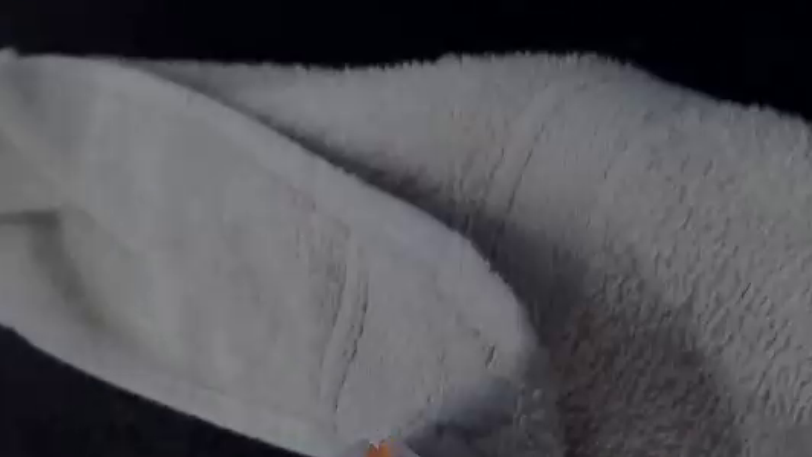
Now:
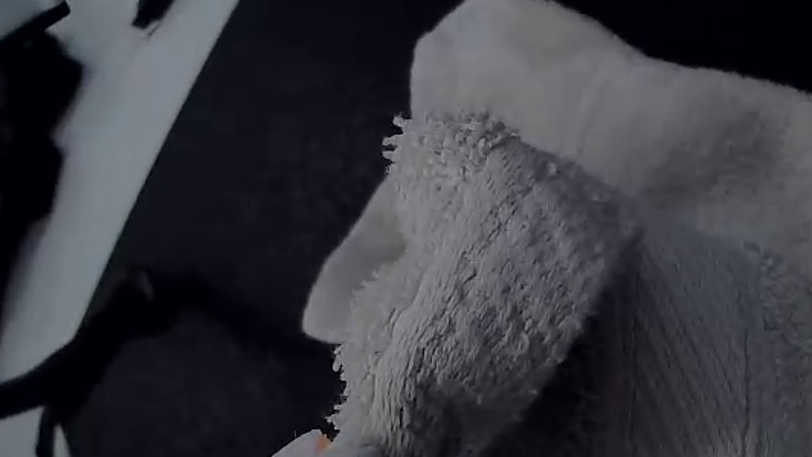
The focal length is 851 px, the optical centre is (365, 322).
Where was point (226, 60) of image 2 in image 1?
out of view
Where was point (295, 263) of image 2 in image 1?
out of view
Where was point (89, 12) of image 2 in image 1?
out of view
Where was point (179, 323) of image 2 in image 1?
out of view
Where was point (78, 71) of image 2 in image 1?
out of view
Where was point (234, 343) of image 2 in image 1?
out of view
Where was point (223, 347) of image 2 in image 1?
out of view
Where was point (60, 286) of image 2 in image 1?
out of view
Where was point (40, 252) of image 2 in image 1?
out of view
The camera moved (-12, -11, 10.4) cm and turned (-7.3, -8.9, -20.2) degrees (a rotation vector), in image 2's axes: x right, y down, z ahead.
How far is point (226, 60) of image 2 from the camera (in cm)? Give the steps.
Same point in image 1: out of view, so can't triangulate
Estimated depth: about 45.4 cm
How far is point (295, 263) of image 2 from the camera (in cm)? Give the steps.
Same point in image 1: out of view, so can't triangulate
Estimated depth: about 35.0 cm
